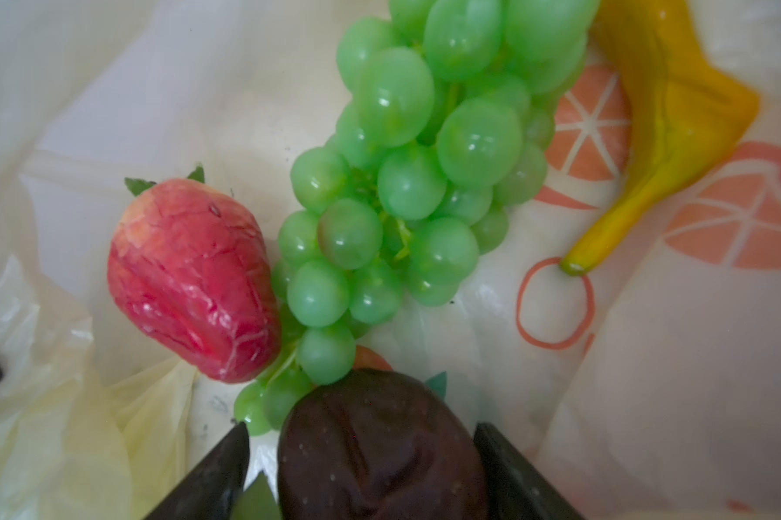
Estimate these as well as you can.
Which way the yellow banana @ <671, 110> moves to reach the red strawberry @ <191, 277>, left or right in the image: left.
The answer for where the dark brown wrinkled fruit @ <382, 453> is vertically in the image relative to the red strawberry @ <191, 277> is down.
Vertical direction of the yellow banana @ <671, 110> from the dark brown wrinkled fruit @ <382, 453> in the frame: up
direction to move the red strawberry @ <191, 277> to reach the dark brown wrinkled fruit @ <382, 453>, left or right: right
